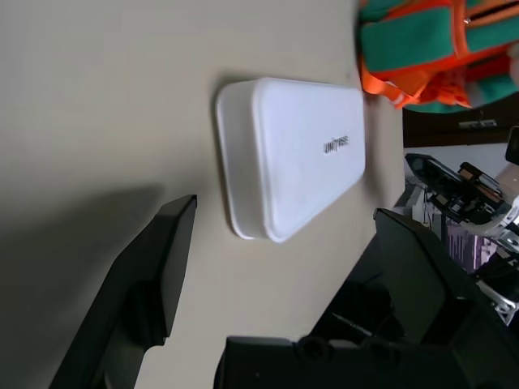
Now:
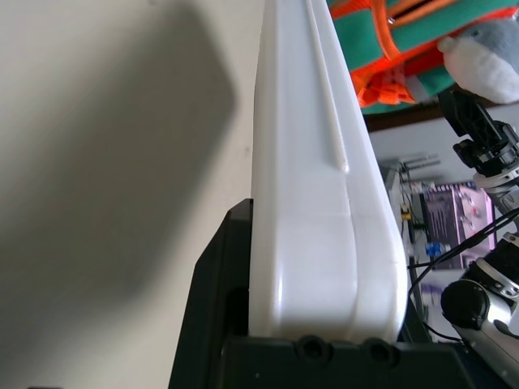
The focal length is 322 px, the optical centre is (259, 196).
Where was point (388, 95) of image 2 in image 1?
[446, 95]
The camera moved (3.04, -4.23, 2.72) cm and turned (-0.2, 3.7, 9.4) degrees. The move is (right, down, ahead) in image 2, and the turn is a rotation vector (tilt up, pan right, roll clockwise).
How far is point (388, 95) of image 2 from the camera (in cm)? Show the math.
In image 1: (446, 95)
Lens distortion: small
Corrected for the turn = (446, 95) rotated by (0.2, -3.7, -9.4) degrees = (401, 70)
Parallax in y = 70 - 95 = -25 px
Pixels from centre = 70 - 196 = -126 px
Depth = (focal length × move down - pixels from centre × move ahead) / parallax = (322 × (-4.23) - (-126) × 2.72) / (-25) = (-1362.06 - (-342.72)) / (-25) = -1019.34 / (-25) = 40.8 cm
